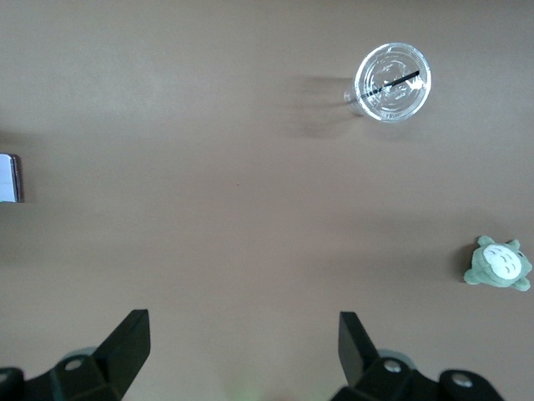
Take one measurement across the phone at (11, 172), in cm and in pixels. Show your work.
Actual span ≈ 8.2 cm
Edges: (11, 154), (11, 201)
Apparent span = 201 - 154 = 47 px
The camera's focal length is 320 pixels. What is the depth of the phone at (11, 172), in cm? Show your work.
Depth = focal length * actual span / apparent span = 320 * 8.2 / 47 = 55.8 cm
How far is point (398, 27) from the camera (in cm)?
52.9
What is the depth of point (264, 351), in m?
0.649
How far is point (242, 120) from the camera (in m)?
0.559
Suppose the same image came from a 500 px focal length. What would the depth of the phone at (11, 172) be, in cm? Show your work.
Depth = focal length * actual span / apparent span = 500 * 8.2 / 47 = 87.2 cm
